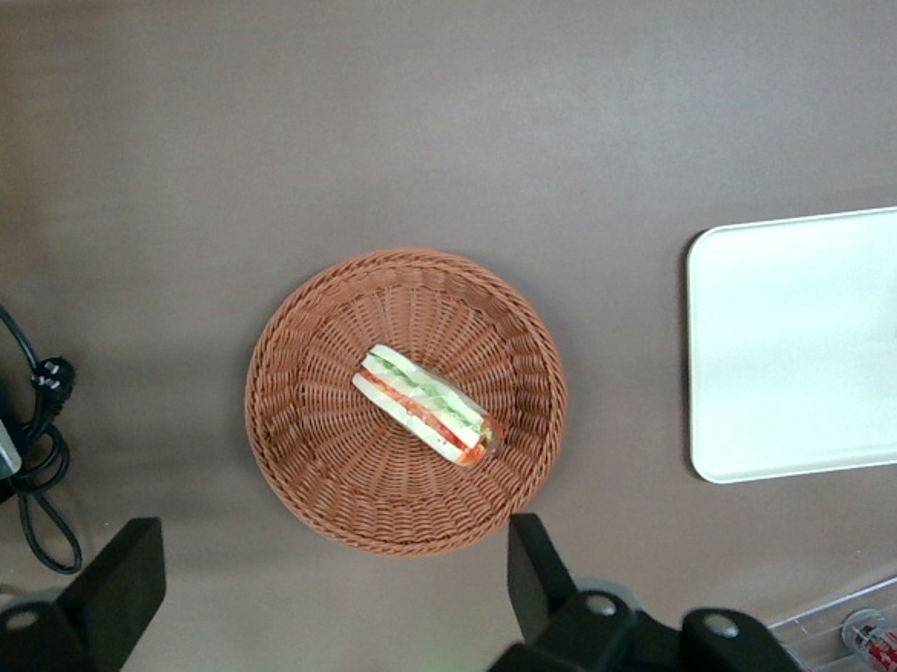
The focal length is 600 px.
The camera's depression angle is 77°.
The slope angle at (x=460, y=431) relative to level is 37°.
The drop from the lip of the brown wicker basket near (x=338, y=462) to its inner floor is 4.2 centimetres.
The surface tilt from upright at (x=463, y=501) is 44°.
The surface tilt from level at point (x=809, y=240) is 0°.
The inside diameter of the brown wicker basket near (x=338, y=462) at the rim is 27.4 centimetres.
